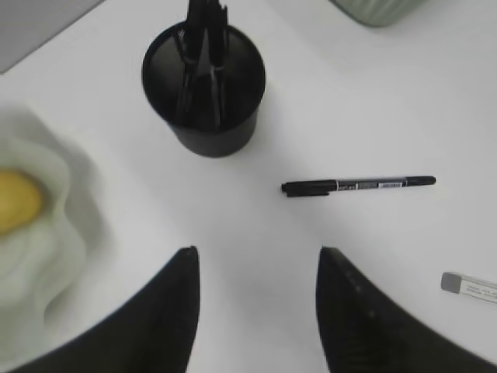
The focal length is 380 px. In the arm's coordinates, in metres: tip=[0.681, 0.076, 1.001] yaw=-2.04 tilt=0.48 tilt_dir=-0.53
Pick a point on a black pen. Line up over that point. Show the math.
Black pen: pixel (320, 188)
Spot straight below the gripper: (245, 235)
Error right in the picture ~ 0.067 m
Error up in the picture ~ 0.043 m
Picture right, in the arm's axes = (cos(yaw), sin(yaw)) = (cos(-2.04), sin(-2.04)) = (-0.452, -0.892)
Picture up, in the arm's axes = (-sin(yaw), cos(yaw)) = (0.892, -0.452)
Move = error right * picture right + error up * picture up = 0.067 * (-0.452, -0.892) + 0.043 * (0.892, -0.452) = (0.008, -0.079) m
Goal = tip + move = (0.681, 0.076) + (0.008, -0.079) = (0.689, -0.003) m
Distance to move = sqrt(0.008**2 + (-0.079)**2) = 0.079 m
Lined up to begin with (within 0.02 m)? 0.079 >= 0.02, so no
